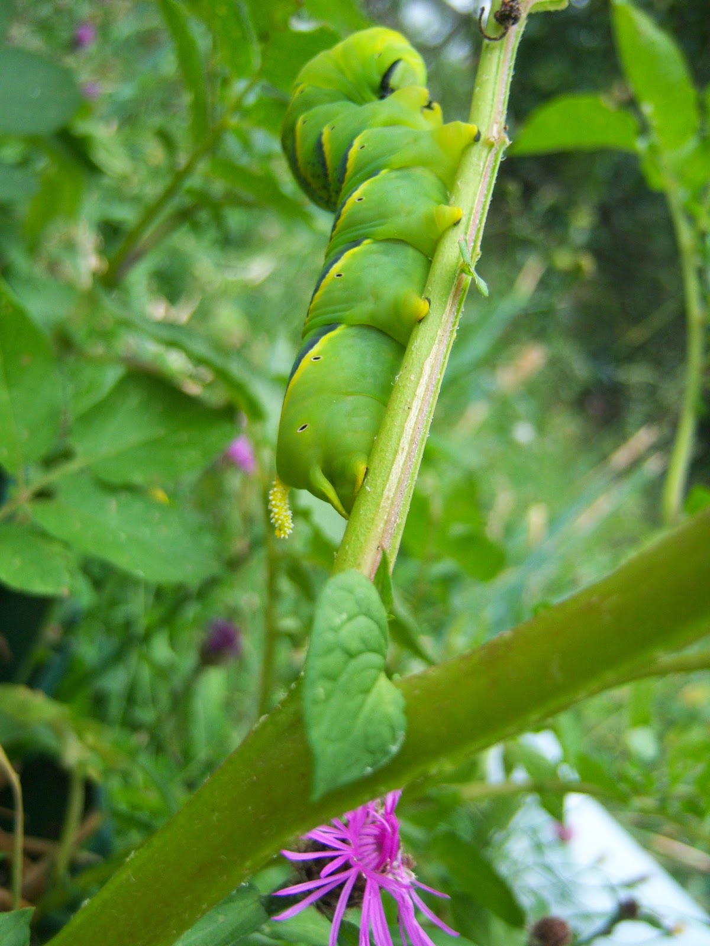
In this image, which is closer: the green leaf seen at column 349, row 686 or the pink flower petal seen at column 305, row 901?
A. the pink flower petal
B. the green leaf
B

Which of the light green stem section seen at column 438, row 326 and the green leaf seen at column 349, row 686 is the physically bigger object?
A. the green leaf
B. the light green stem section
B

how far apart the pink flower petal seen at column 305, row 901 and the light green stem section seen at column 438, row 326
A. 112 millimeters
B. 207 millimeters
A

